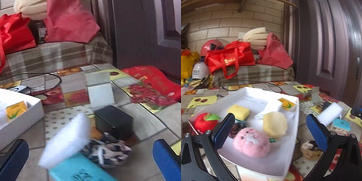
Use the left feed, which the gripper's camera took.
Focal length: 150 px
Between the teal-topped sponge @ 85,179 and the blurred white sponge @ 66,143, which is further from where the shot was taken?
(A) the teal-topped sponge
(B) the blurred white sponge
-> B
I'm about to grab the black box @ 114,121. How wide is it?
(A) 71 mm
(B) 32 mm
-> A
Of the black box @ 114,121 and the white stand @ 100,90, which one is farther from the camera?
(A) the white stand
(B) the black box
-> A
